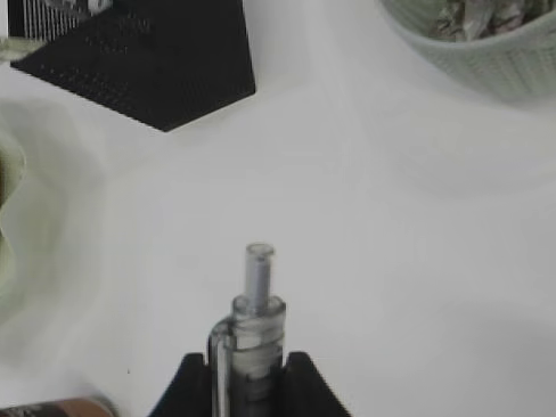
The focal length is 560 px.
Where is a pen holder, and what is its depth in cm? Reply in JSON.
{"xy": [161, 62], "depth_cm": 27.8}
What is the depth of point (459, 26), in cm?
24.1
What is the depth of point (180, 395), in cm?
9.7
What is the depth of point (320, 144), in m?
0.294
